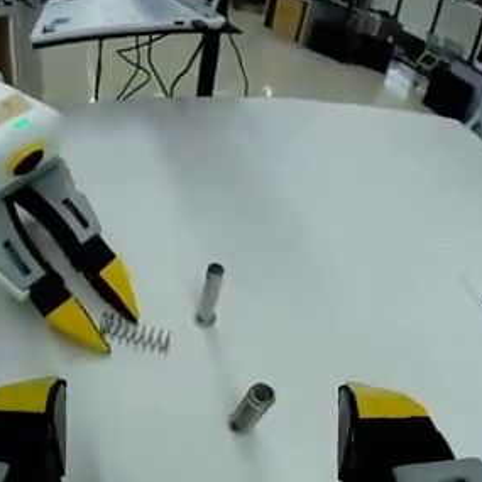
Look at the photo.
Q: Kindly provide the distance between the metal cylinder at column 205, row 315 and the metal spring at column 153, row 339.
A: About 0.043 m, straight-line.
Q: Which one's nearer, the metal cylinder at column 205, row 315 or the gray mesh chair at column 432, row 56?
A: The metal cylinder is closest.
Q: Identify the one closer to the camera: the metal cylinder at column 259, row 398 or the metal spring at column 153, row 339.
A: The metal cylinder is the nearer one.
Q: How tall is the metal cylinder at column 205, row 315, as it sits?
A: It's 0.058 m tall.
